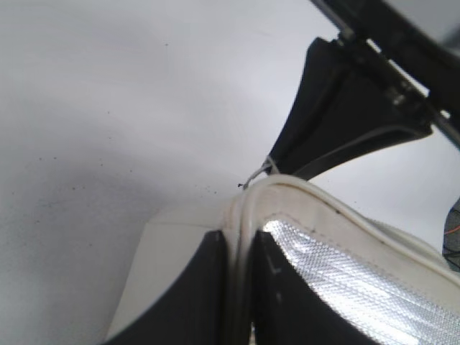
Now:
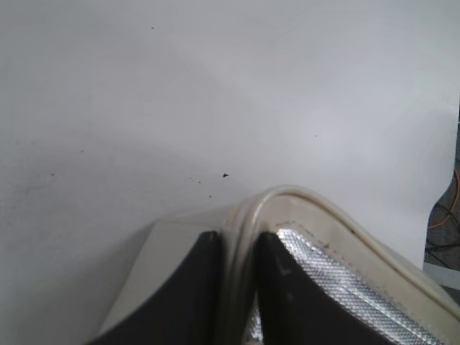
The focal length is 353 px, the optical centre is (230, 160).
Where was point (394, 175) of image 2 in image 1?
[408, 180]
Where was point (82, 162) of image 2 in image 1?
[100, 176]
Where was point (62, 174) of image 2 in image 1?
[81, 188]
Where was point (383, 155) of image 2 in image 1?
[396, 161]
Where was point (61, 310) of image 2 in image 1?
[82, 322]
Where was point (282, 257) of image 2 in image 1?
on the gripper
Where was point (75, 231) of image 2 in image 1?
[94, 244]
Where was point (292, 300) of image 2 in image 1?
on the gripper
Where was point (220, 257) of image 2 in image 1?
on the gripper
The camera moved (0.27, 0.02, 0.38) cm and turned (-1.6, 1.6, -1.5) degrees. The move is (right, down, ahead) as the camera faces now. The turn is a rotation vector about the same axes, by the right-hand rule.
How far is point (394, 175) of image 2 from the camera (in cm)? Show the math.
Match in image 1: (408, 180)
Lens distortion: small
With the camera's turn undone = (408, 180) rotated by (1.6, -1.6, 1.5) degrees = (395, 174)
Shift in x = 395 - 394 = 1 px, too small to triangulate
Depth ≈ 34.7 cm
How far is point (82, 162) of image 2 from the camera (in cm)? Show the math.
Match in image 1: (100, 176)
Lens distortion: small
With the camera's turn undone = (100, 176) rotated by (1.6, -1.6, 1.5) degrees = (89, 163)
Shift in x = 89 - 82 = 7 px, too small to triangulate
Depth ≈ 24.8 cm
